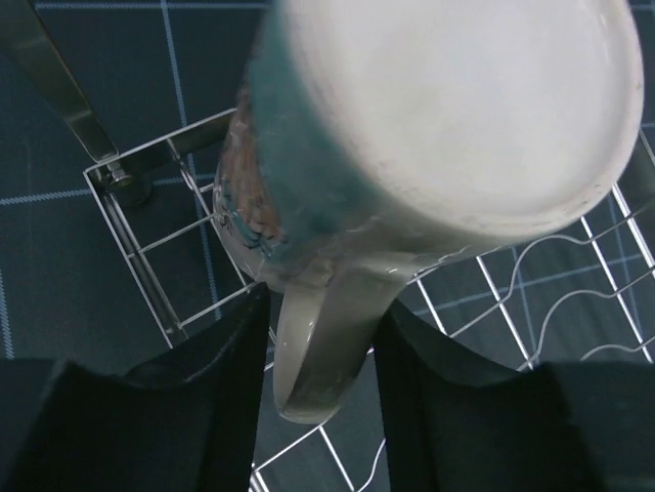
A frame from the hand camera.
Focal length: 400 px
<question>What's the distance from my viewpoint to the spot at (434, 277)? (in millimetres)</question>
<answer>Estimated at 274 millimetres.</answer>
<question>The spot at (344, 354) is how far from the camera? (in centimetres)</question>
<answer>11.4 centimetres from the camera.</answer>
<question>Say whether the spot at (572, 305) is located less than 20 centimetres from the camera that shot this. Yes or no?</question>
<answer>no</answer>
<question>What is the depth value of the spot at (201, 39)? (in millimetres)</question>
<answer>248 millimetres, roughly.</answer>
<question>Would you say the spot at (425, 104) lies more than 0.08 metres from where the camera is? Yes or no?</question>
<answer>no</answer>
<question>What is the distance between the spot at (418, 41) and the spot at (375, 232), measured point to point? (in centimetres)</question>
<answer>They're about 3.2 centimetres apart.</answer>
